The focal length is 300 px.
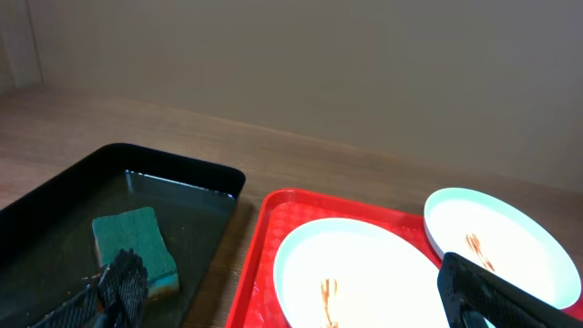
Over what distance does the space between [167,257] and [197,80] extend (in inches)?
16.22

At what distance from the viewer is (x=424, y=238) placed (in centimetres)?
39.6

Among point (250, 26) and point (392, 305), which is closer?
point (392, 305)

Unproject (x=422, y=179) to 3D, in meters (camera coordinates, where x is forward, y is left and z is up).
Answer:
(0.556, -0.245, -0.027)

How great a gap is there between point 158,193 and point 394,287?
29.8 cm

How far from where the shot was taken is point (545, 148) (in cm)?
61.8

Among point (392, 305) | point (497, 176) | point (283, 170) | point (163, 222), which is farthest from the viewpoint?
point (497, 176)

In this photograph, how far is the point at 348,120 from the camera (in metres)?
0.606

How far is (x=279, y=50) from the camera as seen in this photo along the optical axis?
541mm

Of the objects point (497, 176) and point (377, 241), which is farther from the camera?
point (497, 176)

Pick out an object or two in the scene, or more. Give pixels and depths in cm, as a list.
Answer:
- tray (265, 246): 32.9 cm

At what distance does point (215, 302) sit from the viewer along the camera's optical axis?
0.262 metres

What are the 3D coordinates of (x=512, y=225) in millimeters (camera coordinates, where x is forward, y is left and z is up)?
(420, -316, -87)

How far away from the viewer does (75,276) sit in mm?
255

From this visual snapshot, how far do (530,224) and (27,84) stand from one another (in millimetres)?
896

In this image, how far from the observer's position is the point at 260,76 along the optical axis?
56.7 cm

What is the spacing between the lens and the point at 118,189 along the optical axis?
1.188 feet

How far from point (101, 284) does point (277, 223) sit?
296 millimetres
